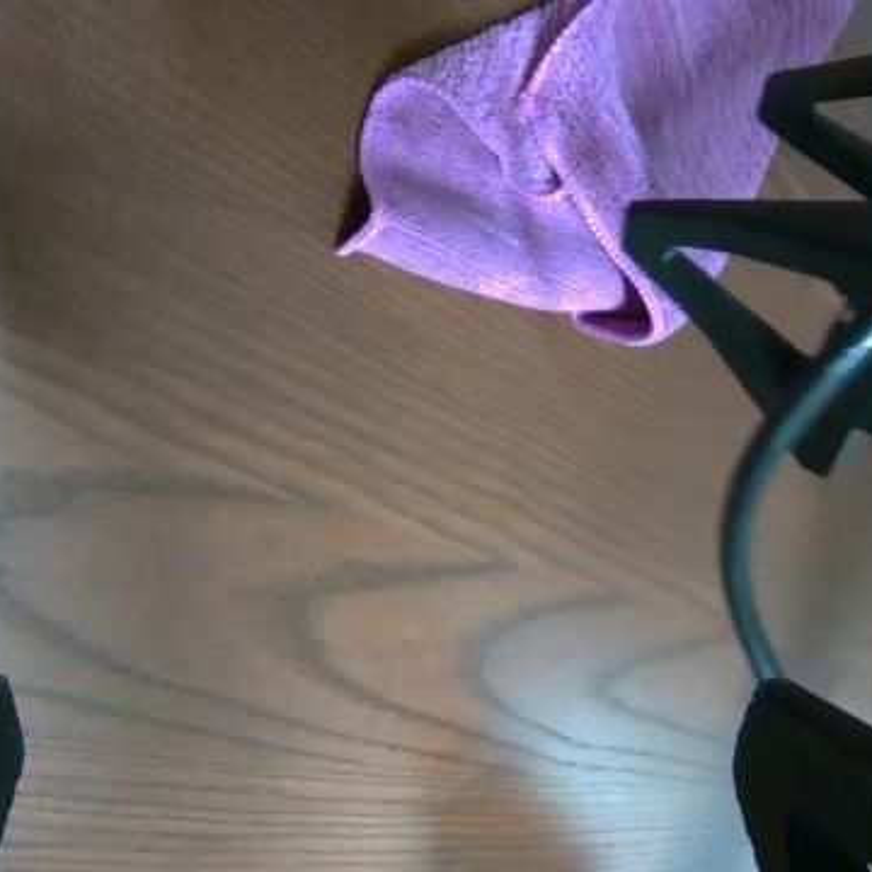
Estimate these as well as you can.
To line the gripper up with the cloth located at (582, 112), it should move 7.2cm to the right and 5.4cm up.
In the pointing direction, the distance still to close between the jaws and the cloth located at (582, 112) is 21.6cm.
